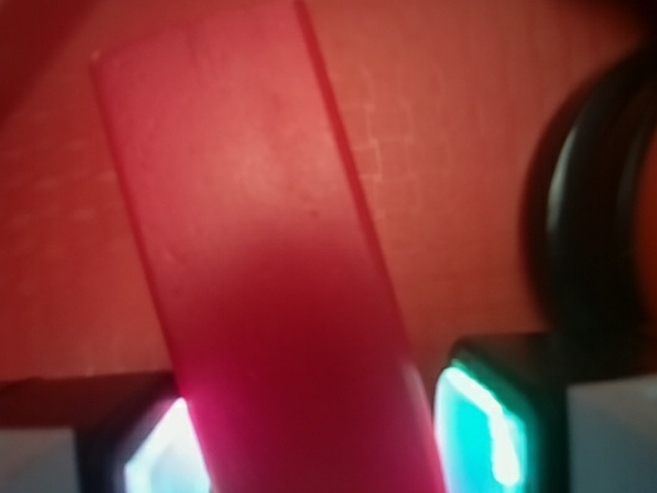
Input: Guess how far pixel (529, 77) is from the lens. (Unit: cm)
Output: 10.0 cm
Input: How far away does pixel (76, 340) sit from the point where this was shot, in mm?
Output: 102 mm
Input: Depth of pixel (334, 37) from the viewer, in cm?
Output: 9.9 cm
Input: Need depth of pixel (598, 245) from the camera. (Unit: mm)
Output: 82 mm
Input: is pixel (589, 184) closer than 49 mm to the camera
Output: No
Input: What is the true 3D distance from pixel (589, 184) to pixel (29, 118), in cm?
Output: 13.2 cm
